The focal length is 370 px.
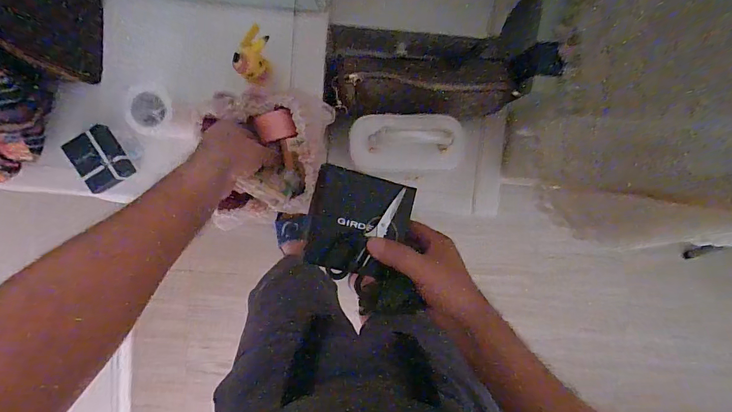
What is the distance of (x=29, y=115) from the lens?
490mm

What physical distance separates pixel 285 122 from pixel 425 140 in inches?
8.19

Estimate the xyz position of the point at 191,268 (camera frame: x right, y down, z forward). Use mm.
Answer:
(-685, 246, 1437)

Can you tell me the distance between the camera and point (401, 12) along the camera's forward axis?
588mm

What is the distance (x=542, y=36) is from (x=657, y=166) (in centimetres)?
23.8

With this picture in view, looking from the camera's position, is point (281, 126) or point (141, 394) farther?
point (141, 394)

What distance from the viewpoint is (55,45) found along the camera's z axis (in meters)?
0.493

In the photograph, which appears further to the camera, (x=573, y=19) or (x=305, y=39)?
(x=305, y=39)

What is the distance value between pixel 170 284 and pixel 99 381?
430mm

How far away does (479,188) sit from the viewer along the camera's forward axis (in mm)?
777

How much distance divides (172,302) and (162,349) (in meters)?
0.196

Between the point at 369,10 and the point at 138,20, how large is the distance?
0.351 meters

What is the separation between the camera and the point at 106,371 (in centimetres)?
139.0

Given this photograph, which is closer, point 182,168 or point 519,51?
point 182,168

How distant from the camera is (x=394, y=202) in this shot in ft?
1.302

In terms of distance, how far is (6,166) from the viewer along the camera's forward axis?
523 millimetres

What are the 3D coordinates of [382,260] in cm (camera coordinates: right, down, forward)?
(1.7, 5.7, 38.7)

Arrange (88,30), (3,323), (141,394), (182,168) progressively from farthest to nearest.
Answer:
(141,394) → (88,30) → (182,168) → (3,323)

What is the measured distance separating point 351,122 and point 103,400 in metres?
1.537

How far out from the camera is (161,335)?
56.97 inches

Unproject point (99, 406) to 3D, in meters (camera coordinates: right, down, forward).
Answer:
(-1.004, 0.756, 1.381)

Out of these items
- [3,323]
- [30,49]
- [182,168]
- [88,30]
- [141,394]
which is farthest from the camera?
[141,394]

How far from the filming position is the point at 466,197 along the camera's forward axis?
2.388 ft
